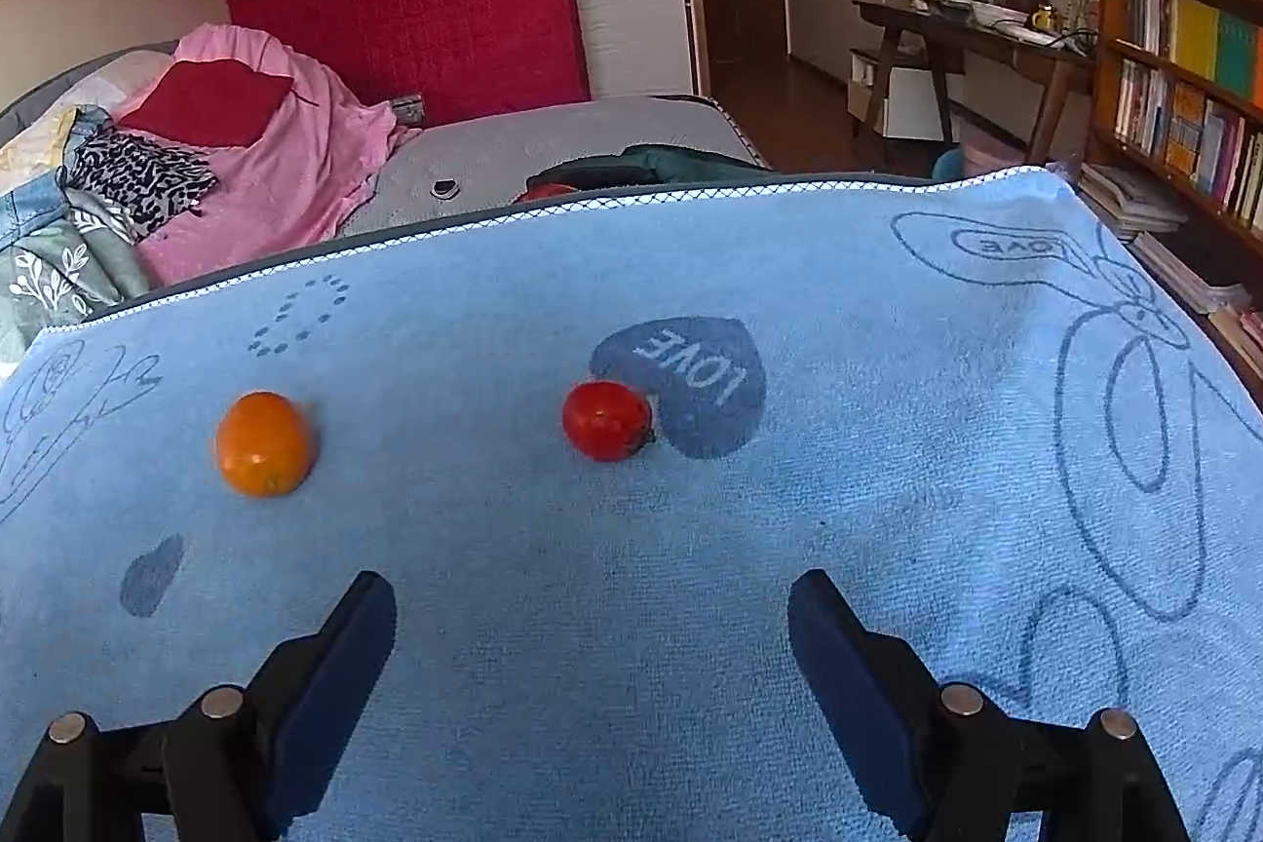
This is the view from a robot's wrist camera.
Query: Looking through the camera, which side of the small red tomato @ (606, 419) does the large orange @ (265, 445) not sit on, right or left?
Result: Right
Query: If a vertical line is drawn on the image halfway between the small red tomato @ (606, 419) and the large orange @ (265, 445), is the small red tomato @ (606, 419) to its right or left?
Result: Right
